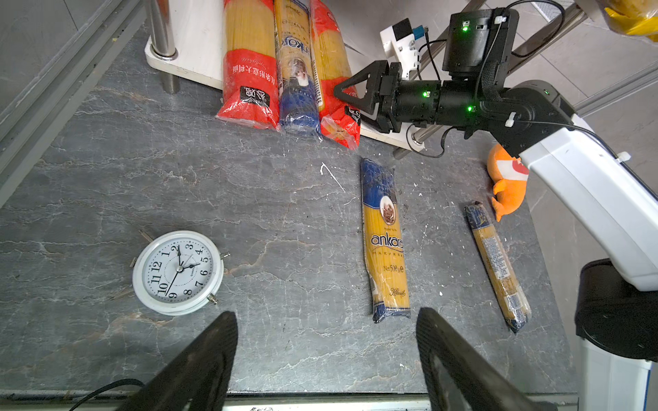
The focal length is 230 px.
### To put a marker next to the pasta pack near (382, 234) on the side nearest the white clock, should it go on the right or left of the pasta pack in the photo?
left

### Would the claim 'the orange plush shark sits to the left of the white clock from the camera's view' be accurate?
no

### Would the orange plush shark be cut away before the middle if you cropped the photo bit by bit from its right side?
yes

